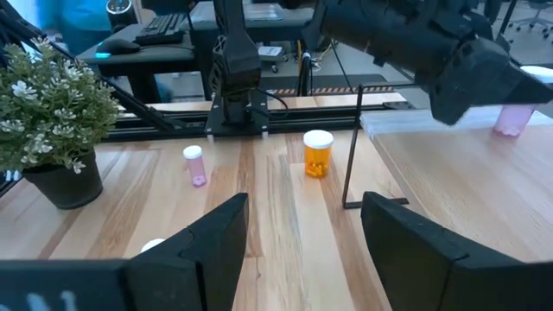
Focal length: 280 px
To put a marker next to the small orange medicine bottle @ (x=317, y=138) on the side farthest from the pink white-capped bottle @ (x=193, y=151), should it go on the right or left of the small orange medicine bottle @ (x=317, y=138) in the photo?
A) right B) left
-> A
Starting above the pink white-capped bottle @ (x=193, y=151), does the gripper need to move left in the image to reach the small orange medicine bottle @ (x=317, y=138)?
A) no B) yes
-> A
